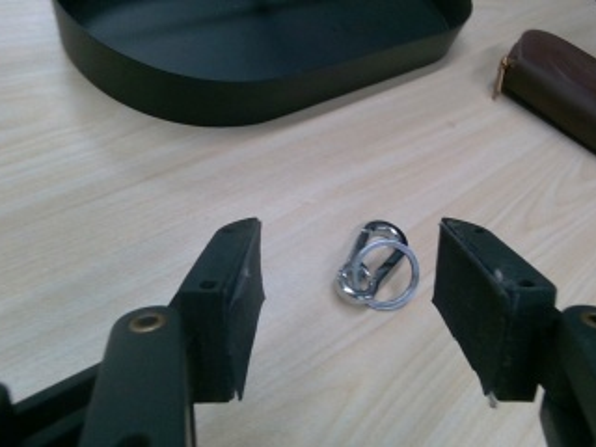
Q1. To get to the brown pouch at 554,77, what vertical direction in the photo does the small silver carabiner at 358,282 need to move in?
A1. up

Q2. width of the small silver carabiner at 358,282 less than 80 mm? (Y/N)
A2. Y

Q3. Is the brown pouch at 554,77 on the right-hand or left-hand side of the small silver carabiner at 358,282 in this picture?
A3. right

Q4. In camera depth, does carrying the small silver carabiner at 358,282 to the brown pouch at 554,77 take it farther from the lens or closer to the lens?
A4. farther

